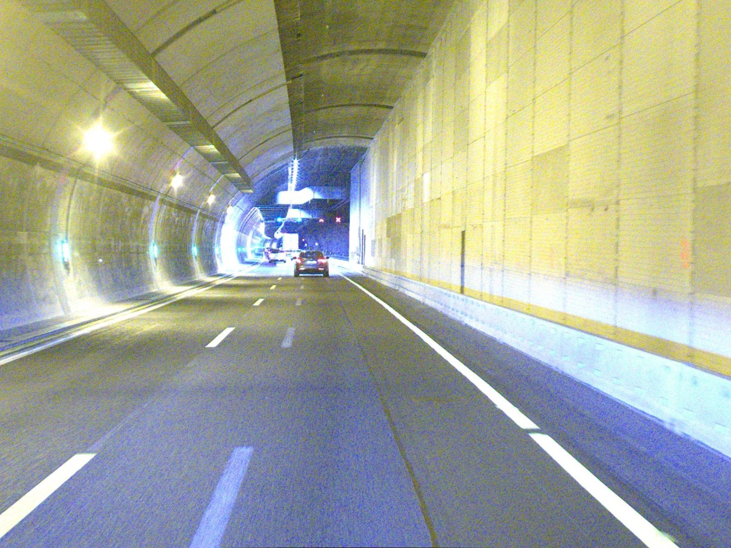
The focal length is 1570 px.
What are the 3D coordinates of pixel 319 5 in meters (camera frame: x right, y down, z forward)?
(-1.22, -7.06, 41.41)

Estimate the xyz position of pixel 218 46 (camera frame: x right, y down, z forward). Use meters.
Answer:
(-3.53, -5.43, 37.53)

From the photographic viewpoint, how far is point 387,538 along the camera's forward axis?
8.08 metres

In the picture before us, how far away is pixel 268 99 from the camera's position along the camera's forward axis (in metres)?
54.8

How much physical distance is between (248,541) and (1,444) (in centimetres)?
451

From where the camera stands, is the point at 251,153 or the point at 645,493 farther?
the point at 251,153

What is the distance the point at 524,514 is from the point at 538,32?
21.0m

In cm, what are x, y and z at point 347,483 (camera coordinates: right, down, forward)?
(-11, 131, 987)

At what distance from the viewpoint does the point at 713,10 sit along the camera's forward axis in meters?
15.4

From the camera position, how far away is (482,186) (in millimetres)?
39149

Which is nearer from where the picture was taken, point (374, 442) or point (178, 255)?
point (374, 442)

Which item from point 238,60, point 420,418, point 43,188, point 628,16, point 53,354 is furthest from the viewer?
point 238,60

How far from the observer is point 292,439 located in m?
12.1

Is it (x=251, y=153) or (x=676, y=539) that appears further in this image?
(x=251, y=153)

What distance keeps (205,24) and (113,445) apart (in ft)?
75.7

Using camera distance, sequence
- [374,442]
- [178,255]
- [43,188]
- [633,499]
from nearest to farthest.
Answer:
[633,499], [374,442], [43,188], [178,255]

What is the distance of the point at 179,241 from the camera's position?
5929cm

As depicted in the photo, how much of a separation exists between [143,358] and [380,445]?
31.5 ft

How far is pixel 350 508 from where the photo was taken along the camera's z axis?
29.4ft

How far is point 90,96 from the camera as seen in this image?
100.0 ft

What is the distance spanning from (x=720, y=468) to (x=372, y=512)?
2.95 m

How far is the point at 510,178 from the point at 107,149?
9.39 m

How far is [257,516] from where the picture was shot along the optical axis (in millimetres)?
8723
